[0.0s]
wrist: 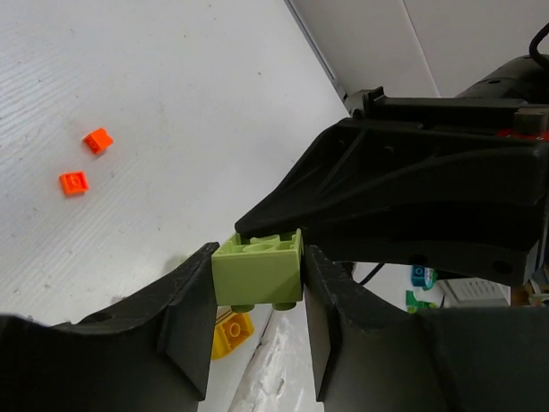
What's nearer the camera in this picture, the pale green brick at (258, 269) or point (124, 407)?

point (124, 407)

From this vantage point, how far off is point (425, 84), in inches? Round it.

26

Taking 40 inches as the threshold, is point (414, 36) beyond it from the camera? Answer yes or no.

no

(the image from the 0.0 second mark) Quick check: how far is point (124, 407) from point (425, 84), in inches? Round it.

29

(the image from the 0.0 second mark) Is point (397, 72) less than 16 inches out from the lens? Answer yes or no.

no

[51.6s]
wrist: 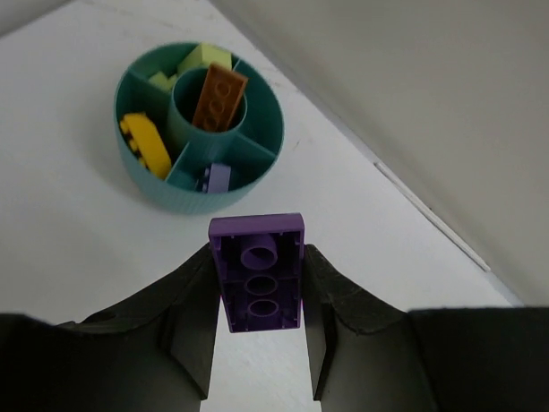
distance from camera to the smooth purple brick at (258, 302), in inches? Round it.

6

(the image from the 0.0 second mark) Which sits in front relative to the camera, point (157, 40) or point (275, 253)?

point (275, 253)

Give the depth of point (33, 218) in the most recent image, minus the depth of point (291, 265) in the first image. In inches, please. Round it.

8

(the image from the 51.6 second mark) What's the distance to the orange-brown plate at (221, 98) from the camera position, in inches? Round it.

12

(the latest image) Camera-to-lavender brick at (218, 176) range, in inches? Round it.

13

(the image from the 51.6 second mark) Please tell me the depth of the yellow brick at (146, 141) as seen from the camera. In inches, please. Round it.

11

